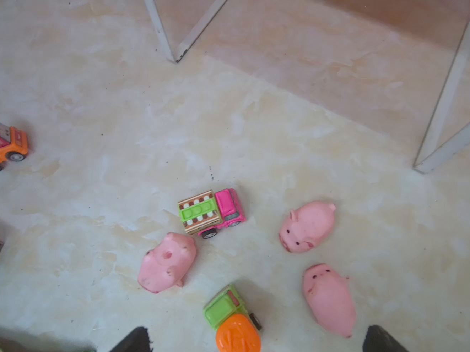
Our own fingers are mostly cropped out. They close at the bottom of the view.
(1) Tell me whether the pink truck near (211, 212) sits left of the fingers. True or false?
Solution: True.
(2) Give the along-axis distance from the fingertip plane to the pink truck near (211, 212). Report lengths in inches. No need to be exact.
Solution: 4 inches.
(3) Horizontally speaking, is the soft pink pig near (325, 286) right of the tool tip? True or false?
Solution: True.
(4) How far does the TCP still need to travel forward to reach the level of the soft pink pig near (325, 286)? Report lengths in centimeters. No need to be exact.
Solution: 7 centimeters.
